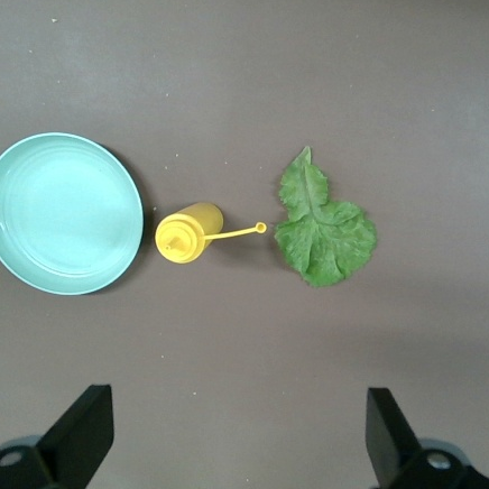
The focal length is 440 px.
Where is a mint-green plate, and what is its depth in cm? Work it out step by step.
Location: (62, 214)
Edge pixels: (53, 292), (71, 135)
Apparent span = √((71 - 53)² + (292 - 135)²) = 158 px
True span ≈ 19.5 cm
Distance from the camera = focal length × true span / apparent span = 440 × 19.5 / 158 = 54.3 cm
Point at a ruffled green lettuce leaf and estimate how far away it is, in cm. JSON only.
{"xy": [320, 229], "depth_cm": 53.2}
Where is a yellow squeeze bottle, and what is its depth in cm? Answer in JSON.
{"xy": [187, 233], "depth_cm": 39.5}
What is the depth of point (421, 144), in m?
0.523
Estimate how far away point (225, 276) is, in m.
0.558
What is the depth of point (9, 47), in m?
0.513
